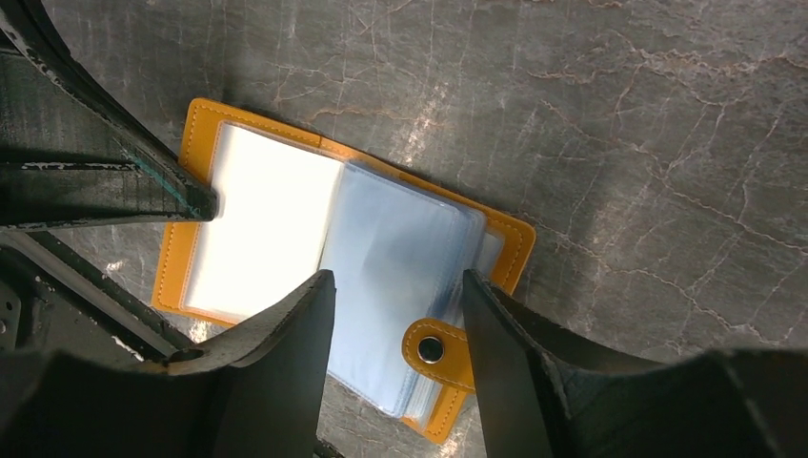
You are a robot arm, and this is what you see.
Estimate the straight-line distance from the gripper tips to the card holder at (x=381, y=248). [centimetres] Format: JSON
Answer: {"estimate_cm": 2.2}
